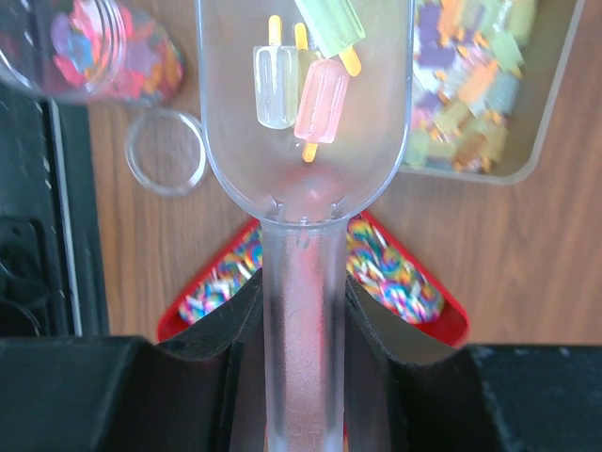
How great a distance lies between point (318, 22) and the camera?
3.90 inches

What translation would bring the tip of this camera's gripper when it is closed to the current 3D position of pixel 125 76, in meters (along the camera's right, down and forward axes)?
(-0.100, -0.104, 0.054)

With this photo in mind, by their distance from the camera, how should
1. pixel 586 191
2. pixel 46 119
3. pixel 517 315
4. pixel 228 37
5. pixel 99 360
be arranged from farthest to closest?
pixel 517 315 → pixel 586 191 → pixel 46 119 → pixel 228 37 → pixel 99 360

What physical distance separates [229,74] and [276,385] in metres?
0.094

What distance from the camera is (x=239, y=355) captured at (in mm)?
73

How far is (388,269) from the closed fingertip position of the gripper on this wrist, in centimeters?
17.8

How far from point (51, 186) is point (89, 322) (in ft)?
0.418

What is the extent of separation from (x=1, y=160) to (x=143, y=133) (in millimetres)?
114

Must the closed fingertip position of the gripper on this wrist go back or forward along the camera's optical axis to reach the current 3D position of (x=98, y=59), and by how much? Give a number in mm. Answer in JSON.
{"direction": "forward", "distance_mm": 30}

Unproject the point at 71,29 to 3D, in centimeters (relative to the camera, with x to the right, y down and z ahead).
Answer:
(-11.4, -9.7, 17.5)

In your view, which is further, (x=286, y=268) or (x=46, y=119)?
(x=46, y=119)

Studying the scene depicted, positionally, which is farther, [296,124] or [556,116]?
[556,116]

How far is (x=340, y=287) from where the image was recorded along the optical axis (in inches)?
4.68

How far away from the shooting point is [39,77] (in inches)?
6.88

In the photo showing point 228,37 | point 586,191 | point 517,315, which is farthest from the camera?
point 517,315

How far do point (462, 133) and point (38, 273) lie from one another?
372mm

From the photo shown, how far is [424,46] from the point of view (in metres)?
0.272

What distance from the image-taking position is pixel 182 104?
0.285m

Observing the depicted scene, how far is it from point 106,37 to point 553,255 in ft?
1.227

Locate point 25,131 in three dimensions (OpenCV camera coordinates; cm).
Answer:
(-22.0, -7.8, 28.4)

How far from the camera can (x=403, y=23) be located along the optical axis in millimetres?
103

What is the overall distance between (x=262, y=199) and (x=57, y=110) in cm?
27.0

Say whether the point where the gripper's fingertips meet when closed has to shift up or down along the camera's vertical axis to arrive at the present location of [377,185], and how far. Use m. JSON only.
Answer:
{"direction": "up", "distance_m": 0.032}

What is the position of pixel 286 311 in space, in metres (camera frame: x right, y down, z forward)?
(-0.007, 0.024, 0.113)

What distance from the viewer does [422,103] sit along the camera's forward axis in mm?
283

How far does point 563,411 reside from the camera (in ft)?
0.102

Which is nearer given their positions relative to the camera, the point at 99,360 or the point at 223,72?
the point at 99,360
